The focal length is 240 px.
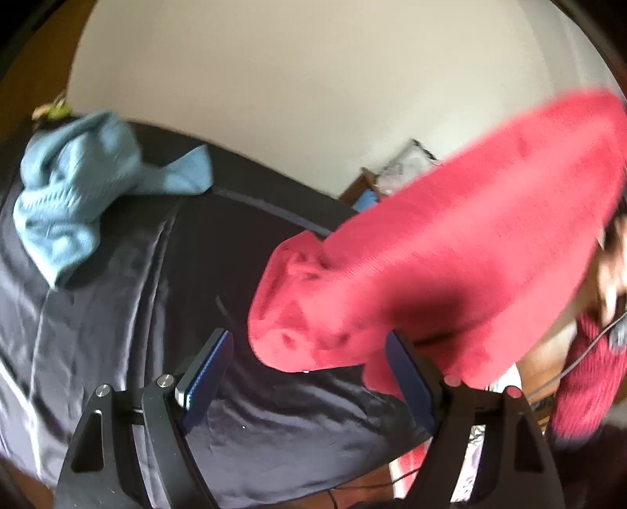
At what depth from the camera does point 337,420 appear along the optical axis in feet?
1.048

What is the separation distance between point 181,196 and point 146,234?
0.372 feet

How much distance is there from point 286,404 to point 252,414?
5.4 cm

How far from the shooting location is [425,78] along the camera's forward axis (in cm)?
99.3

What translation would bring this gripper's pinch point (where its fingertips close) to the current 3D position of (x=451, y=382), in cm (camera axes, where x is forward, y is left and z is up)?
(-6.3, -5.0, -0.7)

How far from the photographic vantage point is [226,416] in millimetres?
243

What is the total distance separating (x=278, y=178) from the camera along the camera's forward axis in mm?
602

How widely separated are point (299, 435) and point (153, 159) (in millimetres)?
569

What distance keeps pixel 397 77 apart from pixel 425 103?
262 mm

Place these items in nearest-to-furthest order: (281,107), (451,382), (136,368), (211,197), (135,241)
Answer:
(451,382) < (136,368) < (135,241) < (211,197) < (281,107)

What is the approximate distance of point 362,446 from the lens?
0.310 metres

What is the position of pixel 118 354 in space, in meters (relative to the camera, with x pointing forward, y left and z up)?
(0.204, 0.228, -0.107)

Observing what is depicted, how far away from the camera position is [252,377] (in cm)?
29.4

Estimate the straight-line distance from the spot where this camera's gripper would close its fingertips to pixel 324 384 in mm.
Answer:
267

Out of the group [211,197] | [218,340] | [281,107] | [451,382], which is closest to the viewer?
[451,382]

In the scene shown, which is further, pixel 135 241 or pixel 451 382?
pixel 135 241

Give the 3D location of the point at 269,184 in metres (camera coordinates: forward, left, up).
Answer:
(0.566, 0.100, 0.199)

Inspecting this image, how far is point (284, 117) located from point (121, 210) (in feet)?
3.744

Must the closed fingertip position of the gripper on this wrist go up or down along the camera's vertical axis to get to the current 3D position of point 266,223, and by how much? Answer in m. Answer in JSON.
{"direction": "up", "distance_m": 0.119}

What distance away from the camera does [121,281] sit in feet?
0.826

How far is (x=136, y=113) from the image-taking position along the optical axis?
914 millimetres

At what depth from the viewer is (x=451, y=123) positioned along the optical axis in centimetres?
122.8

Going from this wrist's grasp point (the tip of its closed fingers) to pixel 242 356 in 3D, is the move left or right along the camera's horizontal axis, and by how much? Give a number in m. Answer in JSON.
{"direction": "left", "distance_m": 0.091}

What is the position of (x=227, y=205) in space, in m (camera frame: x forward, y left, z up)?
(0.447, 0.163, 0.118)

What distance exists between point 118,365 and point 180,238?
0.717 ft

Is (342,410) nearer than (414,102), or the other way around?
(342,410)
